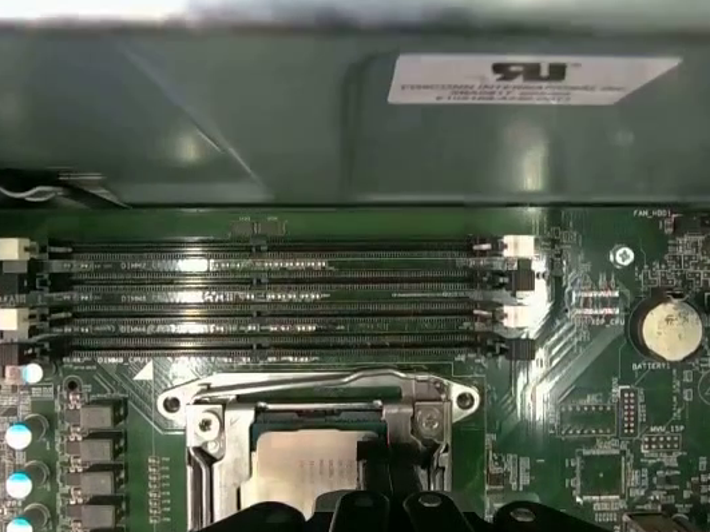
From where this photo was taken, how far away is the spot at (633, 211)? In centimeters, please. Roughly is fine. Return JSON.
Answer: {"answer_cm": 17}
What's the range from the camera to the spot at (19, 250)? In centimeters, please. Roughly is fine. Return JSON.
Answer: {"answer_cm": 15}
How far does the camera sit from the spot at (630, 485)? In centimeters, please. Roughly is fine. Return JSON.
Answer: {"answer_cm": 18}
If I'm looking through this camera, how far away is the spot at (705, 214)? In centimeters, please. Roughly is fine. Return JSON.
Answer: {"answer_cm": 18}
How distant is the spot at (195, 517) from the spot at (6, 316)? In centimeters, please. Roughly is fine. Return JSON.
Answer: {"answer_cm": 8}
